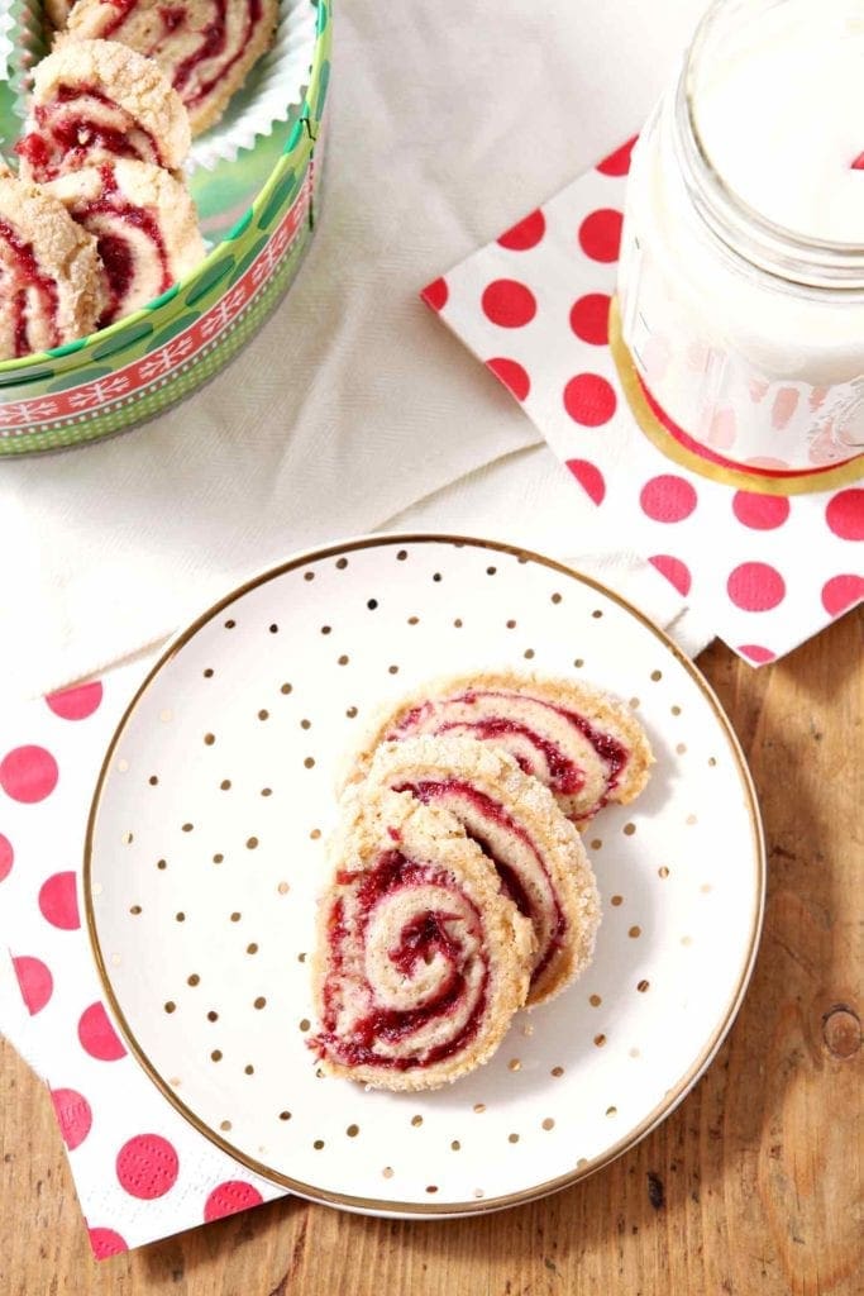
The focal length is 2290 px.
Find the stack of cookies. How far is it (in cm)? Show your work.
Location: (463, 870)
Opposite edges: (366, 1084), (555, 680)
Span in the image = √((555 − 366)² + (1084 − 680)²) = 446 px
Physical span ≈ 10.6 cm
Depth = focal length × physical span ÷ span in the image = 2290 × 10.6 ÷ 446 = 54.4 cm
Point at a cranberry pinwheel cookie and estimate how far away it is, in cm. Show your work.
Location: (531, 733)
Opposite edges: (391, 706), (653, 758)
Span in the image = √((653 − 391)² + (758 − 706)²) = 267 px
Physical span ≈ 6.5 cm
Depth = focal length × physical span ÷ span in the image = 2290 × 6.5 ÷ 267 = 55.7 cm
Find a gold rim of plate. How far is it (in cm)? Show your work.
Location: (576, 1171)
Opposite edges: (353, 543), (502, 1206)
Span in the image = √((502 − 353)² + (1206 − 543)²) = 680 px
Physical span ≈ 16.2 cm
Depth = focal length × physical span ÷ span in the image = 2290 × 16.2 ÷ 680 = 54.6 cm
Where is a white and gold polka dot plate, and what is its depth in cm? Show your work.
Location: (261, 877)
Opposite edges: (137, 696), (696, 1075)
Span in the image = √((696 − 137)² + (1075 − 696)²) = 675 px
Physical span ≈ 16.6 cm
Depth = focal length × physical span ÷ span in the image = 2290 × 16.6 ÷ 675 = 56.3 cm
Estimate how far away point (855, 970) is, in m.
0.575
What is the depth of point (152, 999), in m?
0.556
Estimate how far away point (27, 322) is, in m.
0.541
